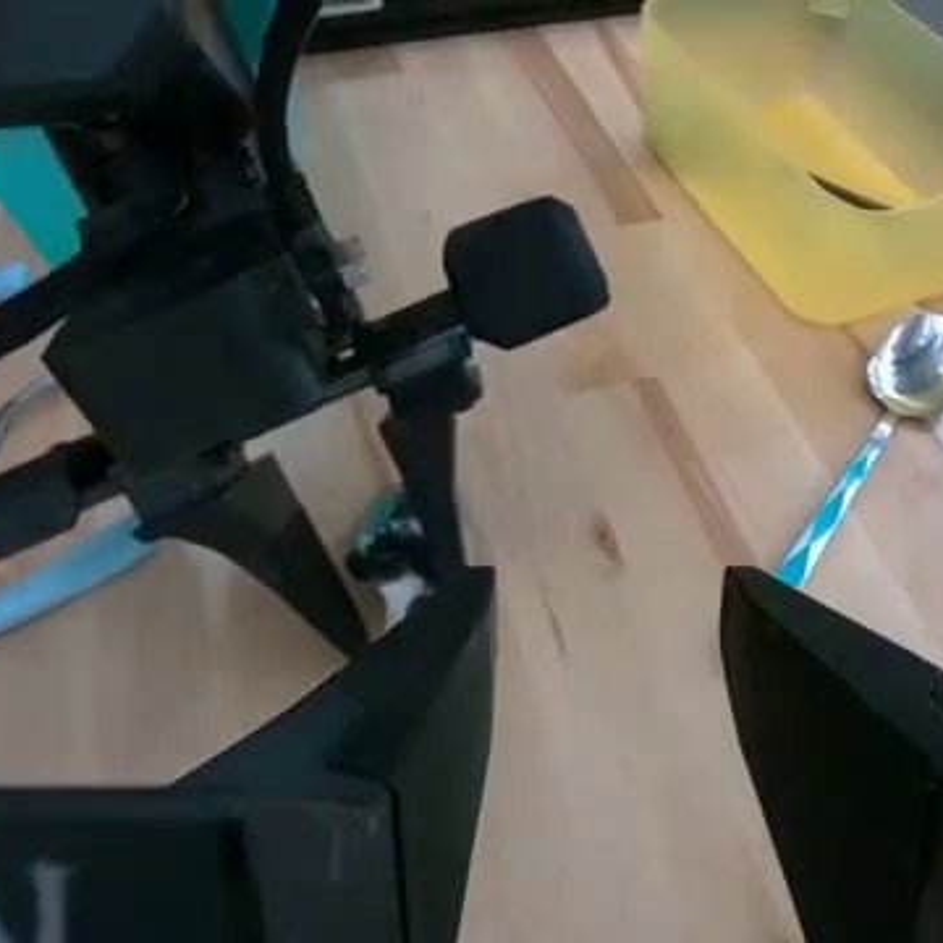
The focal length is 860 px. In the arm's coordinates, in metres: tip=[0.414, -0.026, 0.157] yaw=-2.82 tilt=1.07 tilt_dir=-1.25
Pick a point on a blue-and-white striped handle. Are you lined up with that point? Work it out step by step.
Blue-and-white striped handle: pixel (800, 561)
Going straight down, the gripper lands at: (590, 918)
Gap right in the image ≈ 0.073 m
Gap up in the image ≈ 0.106 m
Image right, in the arm's axes = (cos(yaw), sin(yaw)) = (cos(-2.82), sin(-2.82)) = (-0.949, -0.316)
Image up, in the arm's axes = (-sin(yaw), cos(yaw)) = (0.316, -0.949)
Move = gap right × image right + gap up × image up = 0.073 × (-0.949, -0.316) + 0.106 × (0.316, -0.949) = (-0.036, -0.124) m
New position = tip + move = (0.414, -0.026) + (-0.036, -0.124) = (0.378, -0.150) m
Length of the move = √((-0.036)² + (-0.124)²) = 0.129 m
Lined up (within 0.02 m)? 0.129 ≥ 0.02, so no
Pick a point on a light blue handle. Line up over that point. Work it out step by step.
Light blue handle: pixel (108, 554)
Going straight down, the gripper lands at: (590, 918)
Gap right in the image ≈ -0.159 m
Gap up in the image ≈ 0.108 m
Image right, in the arm's axes = (cos(yaw), sin(yaw)) = (cos(-2.82), sin(-2.82)) = (-0.949, -0.316)
Image up, in the arm's axes = (-sin(yaw), cos(yaw)) = (0.316, -0.949)
Move = gap right × image right + gap up × image up = -0.159 × (-0.949, -0.316) + 0.108 × (0.316, -0.949) = (0.185, -0.052) m
New position = tip + move = (0.414, -0.026) + (0.185, -0.052) = (0.599, -0.078) m
Length of the move = √(0.185² + (-0.052)²) = 0.192 m
Lined up already (within 0.02 m)? 0.192 ≥ 0.02, so no
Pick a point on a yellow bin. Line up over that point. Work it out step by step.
Yellow bin: pixel (870, 161)
Going straight down, the gripper lands at: (590, 918)
Gap right in the image ≈ 0.161 m
Gap up in the image ≈ 0.362 m
Image right, in the arm's axes = (cos(yaw), sin(yaw)) = (cos(-2.82), sin(-2.82)) = (-0.949, -0.316)
Image up, in the arm's axes = (-sin(yaw), cos(yaw)) = (0.316, -0.949)
Move = gap right × image right + gap up × image up = 0.161 × (-0.949, -0.316) + 0.362 × (0.316, -0.949) = (-0.038, -0.394) m
New position = tip + move = (0.414, -0.026) + (-0.038, -0.394) = (0.376, -0.420) m
Length of the move = √((-0.038)² + (-0.394)²) = 0.396 m
Lined up already (within 0.02 m)? 0.396 ≥ 0.02, so no
